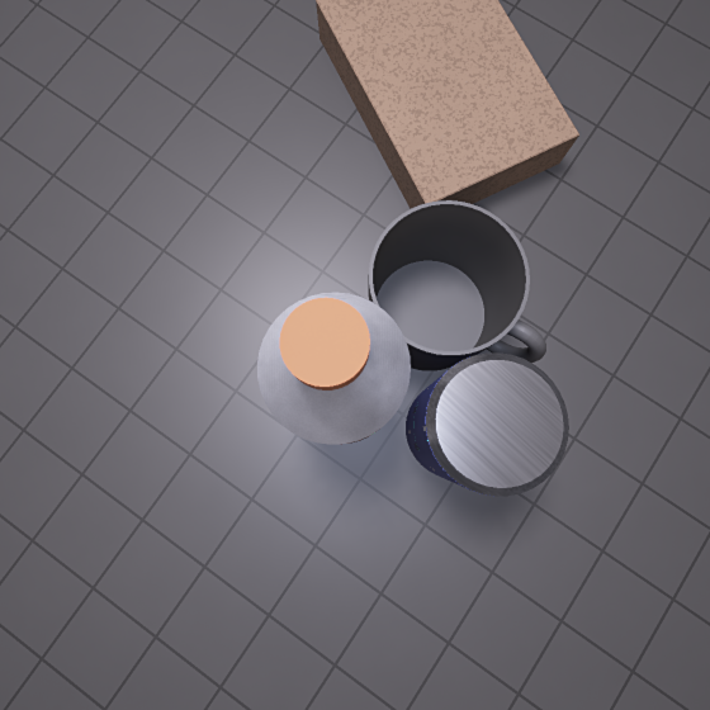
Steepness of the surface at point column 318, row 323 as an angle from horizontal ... 0 deg
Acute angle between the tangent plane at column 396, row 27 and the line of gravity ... 90 deg
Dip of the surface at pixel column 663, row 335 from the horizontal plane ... 0 deg
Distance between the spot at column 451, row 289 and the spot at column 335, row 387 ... 22 cm
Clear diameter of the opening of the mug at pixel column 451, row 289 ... 8 cm
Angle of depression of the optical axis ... 81 deg
